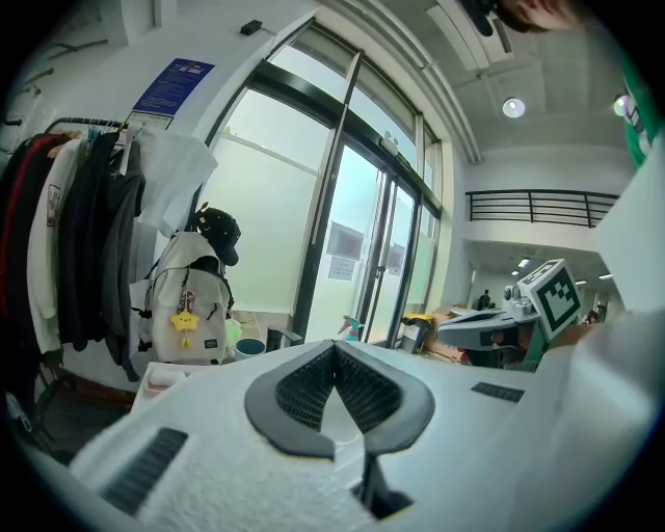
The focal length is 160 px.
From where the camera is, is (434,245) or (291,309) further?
(434,245)

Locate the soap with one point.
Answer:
(167, 377)

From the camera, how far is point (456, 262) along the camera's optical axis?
288.3 centimetres

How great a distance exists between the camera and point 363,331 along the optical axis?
1787 mm

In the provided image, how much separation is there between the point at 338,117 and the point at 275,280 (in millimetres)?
1659

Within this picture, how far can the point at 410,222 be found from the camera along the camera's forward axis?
2165 mm

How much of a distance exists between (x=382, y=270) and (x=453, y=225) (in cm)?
211.0

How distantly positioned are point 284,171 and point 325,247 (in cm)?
73.4

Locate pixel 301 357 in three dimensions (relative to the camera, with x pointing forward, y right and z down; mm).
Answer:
(78, -17, 52)

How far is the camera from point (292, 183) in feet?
3.880

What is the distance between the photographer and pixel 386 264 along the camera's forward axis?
71.98 inches

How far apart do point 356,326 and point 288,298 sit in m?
0.865

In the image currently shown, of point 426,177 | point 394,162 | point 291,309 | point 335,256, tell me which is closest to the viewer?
point 291,309

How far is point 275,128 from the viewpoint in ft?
3.378

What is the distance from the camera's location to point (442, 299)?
2584 mm

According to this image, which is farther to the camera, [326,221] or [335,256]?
[335,256]

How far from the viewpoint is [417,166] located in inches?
87.56

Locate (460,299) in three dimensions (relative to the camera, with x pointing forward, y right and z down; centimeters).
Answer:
(354.4, 352.1, 100.1)
